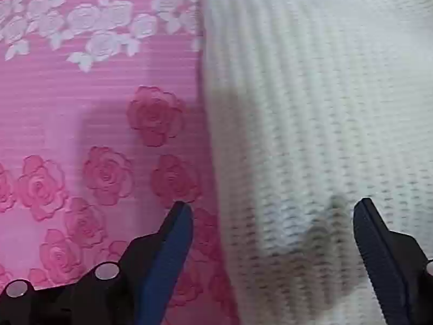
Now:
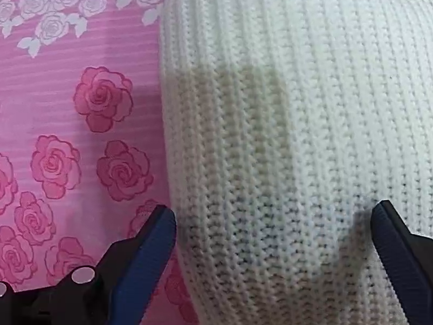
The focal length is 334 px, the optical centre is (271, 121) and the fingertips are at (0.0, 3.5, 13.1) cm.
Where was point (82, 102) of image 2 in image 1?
[136, 118]
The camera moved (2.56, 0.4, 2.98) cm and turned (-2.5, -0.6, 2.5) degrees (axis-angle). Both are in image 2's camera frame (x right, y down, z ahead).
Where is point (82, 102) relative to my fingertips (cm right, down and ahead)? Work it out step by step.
Match in image 1: (136, 118)
Lens distortion: too large to triangulate
Estimated depth: about 17.1 cm
Right of the camera: about -10.9 cm
Down from the camera: about -1.1 cm
Offset = (right, down, depth) - fingertips = (-10.9, -1.1, 17.1) - (0.0, 3.5, 13.1) = (-10.9, -4.6, 4.0) cm
If I closed now, would that point be between the fingertips? no
